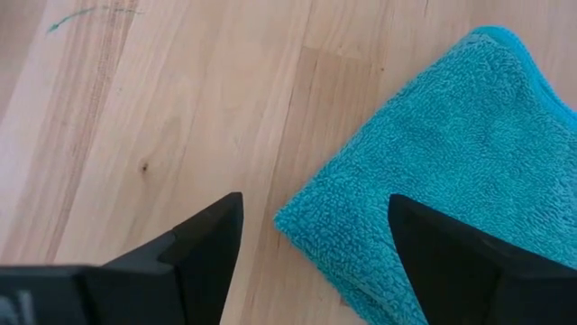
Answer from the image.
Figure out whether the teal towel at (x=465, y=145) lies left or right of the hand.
Right.

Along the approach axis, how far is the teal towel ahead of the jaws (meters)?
0.049 metres.

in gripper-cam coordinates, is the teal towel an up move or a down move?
Up.

